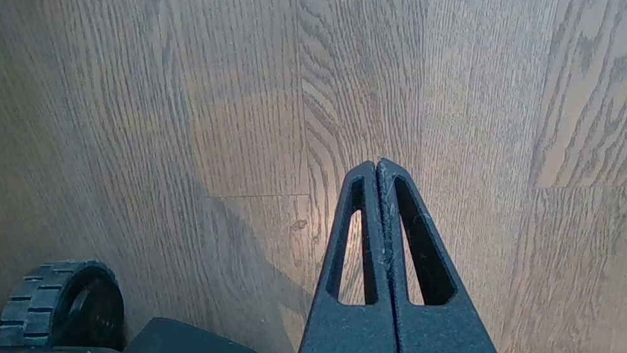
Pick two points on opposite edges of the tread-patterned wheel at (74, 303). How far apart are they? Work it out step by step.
True size: about 12.2 cm
Edges: (7, 302), (122, 305)
Size in the image = sqrt((122 - 7)^2 + (305 - 302)^2) = 115 px
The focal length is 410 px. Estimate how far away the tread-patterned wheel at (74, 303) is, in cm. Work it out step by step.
Depth = focal length * true size / size in the image = 410 * 12.2 / 115 = 43.5 cm
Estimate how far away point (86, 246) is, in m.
0.508
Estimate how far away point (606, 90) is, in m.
0.418
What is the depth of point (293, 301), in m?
0.536
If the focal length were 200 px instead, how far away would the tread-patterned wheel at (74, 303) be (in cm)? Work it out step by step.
Depth = focal length * true size / size in the image = 200 * 12.2 / 115 = 21.2 cm
